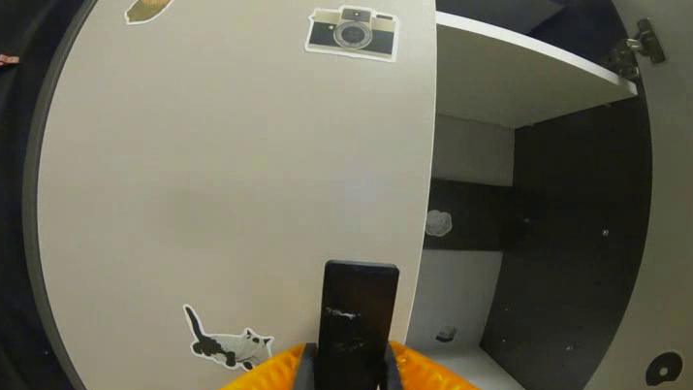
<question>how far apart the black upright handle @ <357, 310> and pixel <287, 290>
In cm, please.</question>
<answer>4.2 cm</answer>
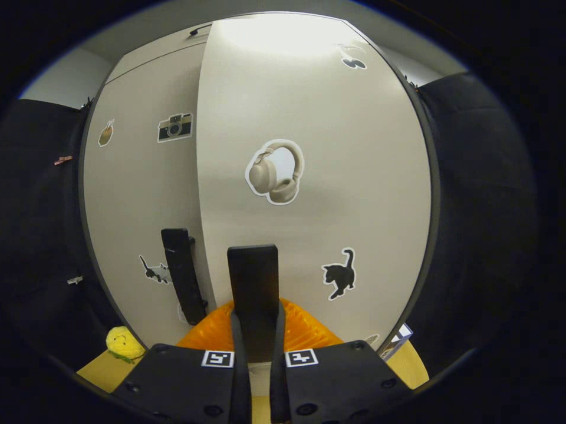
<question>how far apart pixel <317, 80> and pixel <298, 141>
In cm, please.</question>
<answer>6.7 cm</answer>
